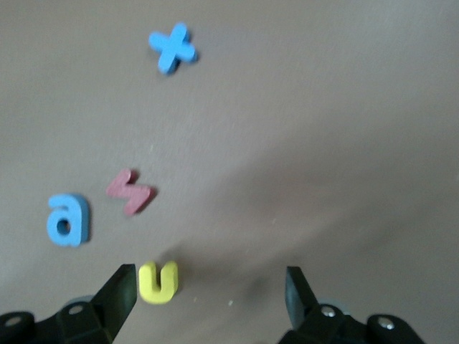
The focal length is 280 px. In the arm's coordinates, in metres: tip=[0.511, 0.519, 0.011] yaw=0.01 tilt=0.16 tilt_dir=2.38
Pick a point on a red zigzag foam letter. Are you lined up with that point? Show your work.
Red zigzag foam letter: pixel (139, 195)
Going straight down, the gripper lands at: (217, 265)
Error right in the image ~ -0.048 m
Error up in the image ~ 0.046 m
Image right, in the arm's axes = (cos(yaw), sin(yaw)) = (cos(0.01), sin(0.01)) = (1.000, 0.010)
Image up, in the arm's axes = (-sin(yaw), cos(yaw)) = (-0.010, 1.000)
Move = error right * image right + error up * image up = -0.048 * (1.000, 0.010) + 0.046 * (-0.010, 1.000) = (-0.048, 0.046) m
Goal = tip + move = (0.511, 0.519) + (-0.048, 0.046) = (0.463, 0.565) m
Distance to move = sqrt((-0.048)**2 + 0.046**2) = 0.066 m
Lined up (within 0.02 m)? 0.066 >= 0.02, so no
